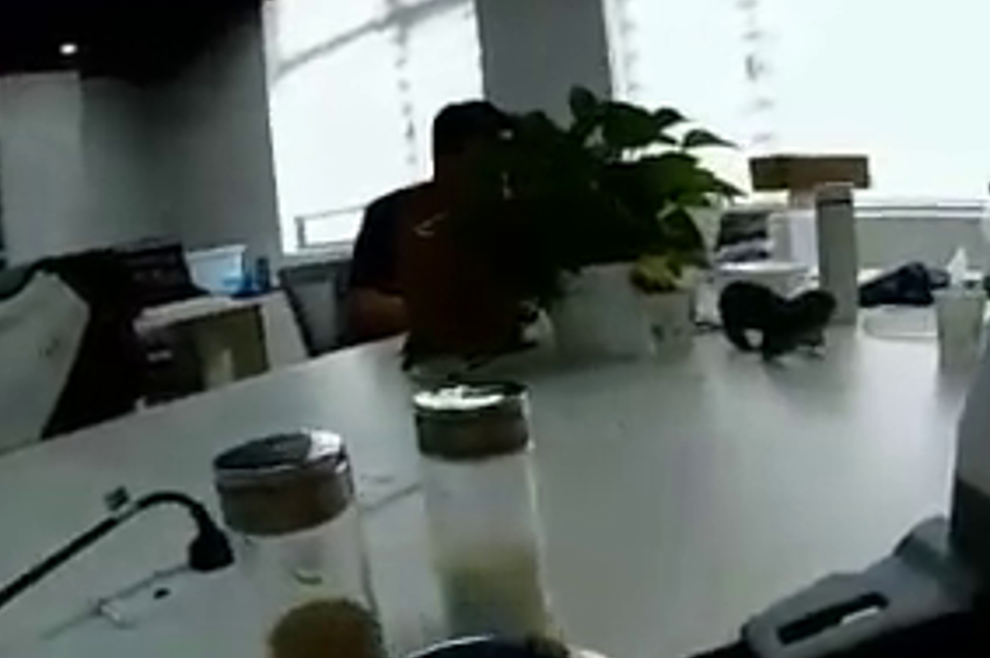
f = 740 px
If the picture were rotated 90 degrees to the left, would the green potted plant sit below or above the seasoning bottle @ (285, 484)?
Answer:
Above
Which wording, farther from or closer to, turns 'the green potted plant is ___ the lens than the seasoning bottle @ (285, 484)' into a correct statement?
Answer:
Farther from
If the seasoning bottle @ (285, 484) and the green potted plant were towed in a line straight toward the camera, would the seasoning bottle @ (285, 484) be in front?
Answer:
Yes
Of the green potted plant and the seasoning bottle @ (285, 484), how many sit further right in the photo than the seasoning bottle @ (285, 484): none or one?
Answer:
One
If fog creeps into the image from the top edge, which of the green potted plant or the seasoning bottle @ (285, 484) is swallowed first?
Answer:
The green potted plant
